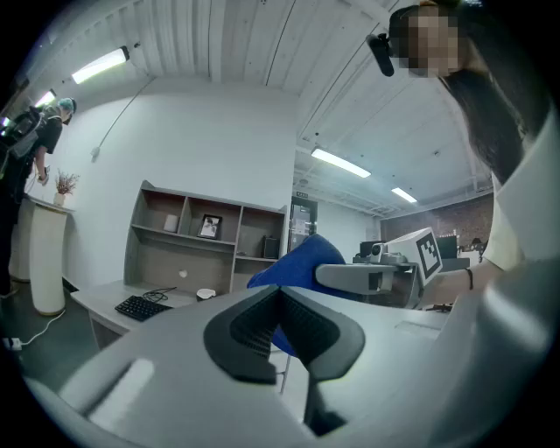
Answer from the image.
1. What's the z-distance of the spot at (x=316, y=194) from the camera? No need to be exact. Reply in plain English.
The camera is separated from the spot at (x=316, y=194) by 378 centimetres.
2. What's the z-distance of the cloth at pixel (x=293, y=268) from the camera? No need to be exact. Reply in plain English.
The camera is separated from the cloth at pixel (x=293, y=268) by 15 centimetres.
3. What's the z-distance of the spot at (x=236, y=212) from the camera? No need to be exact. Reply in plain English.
The camera is separated from the spot at (x=236, y=212) by 82 centimetres.
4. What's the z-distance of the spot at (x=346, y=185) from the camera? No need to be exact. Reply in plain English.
The camera is separated from the spot at (x=346, y=185) by 325 centimetres.
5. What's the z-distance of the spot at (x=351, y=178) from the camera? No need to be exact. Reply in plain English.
The camera is separated from the spot at (x=351, y=178) by 297 centimetres.
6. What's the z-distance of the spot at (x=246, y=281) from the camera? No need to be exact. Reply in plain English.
The camera is separated from the spot at (x=246, y=281) by 77 centimetres.
